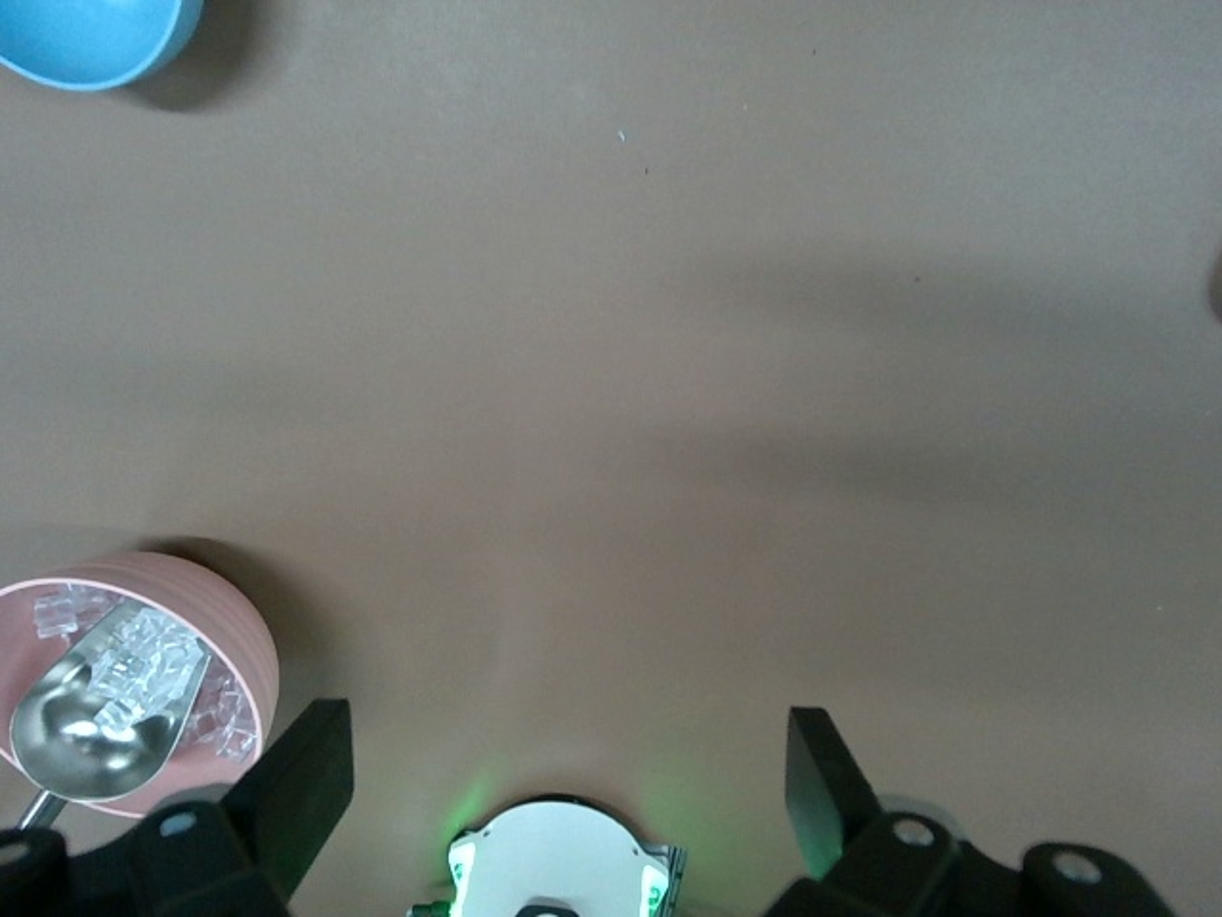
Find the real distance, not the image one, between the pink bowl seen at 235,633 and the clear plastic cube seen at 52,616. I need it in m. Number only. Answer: 0.144
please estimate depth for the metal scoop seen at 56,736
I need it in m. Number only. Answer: 0.493
